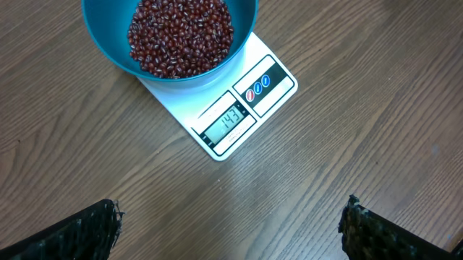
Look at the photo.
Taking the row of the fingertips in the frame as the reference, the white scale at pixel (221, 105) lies above it.
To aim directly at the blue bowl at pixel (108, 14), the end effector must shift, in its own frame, up.
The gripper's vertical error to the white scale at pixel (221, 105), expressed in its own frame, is 0.031 m down.
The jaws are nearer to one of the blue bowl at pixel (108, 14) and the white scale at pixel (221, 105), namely the white scale.
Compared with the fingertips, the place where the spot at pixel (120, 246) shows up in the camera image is lower.
